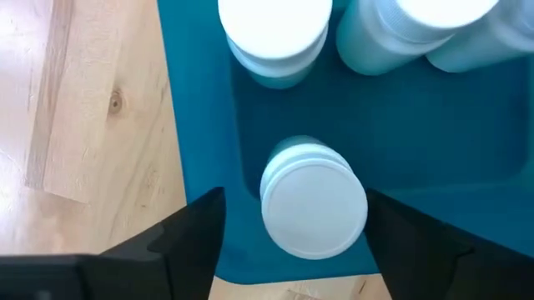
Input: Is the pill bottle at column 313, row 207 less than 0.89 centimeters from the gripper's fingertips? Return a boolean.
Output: False
